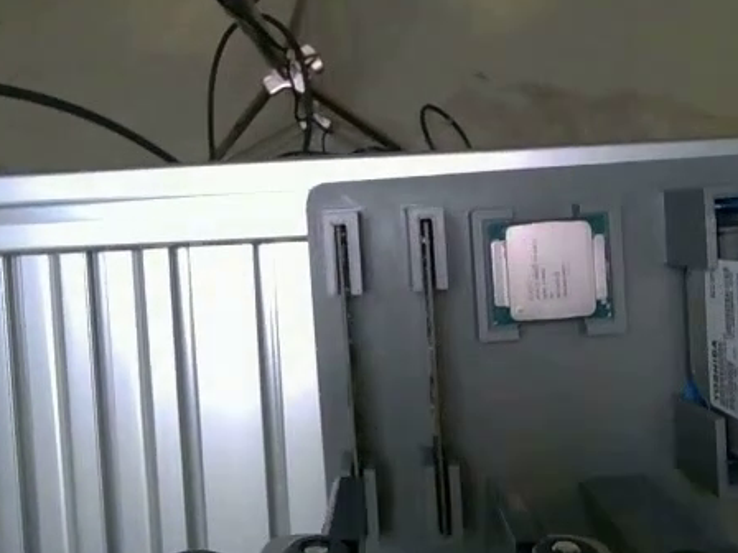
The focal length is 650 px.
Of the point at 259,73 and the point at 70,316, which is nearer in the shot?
the point at 70,316

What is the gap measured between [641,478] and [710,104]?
104.5cm

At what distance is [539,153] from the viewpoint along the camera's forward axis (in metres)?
0.293

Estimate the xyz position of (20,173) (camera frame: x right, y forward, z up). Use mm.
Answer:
(-162, 299, 48)

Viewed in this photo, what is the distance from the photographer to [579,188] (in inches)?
11.35

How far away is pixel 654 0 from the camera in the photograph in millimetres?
1124

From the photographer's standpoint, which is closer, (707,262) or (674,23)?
(707,262)

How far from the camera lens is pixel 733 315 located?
0.247 metres

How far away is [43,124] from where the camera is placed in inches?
45.39

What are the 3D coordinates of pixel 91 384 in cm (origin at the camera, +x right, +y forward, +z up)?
(-13.0, 30.5, -5.0)

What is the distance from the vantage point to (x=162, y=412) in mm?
306

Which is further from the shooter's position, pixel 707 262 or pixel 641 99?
pixel 641 99

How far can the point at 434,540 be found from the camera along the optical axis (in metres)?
0.300

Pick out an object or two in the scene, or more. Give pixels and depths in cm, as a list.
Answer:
- desk [111,377]: 30.5 cm
- chip [549,265]: 27.9 cm
- tray [555,427]: 29.7 cm

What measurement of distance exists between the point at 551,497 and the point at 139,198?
0.235m

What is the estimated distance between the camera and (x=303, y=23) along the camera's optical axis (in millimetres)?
1123

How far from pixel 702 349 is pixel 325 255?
0.539 feet

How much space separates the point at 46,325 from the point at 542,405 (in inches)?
9.16
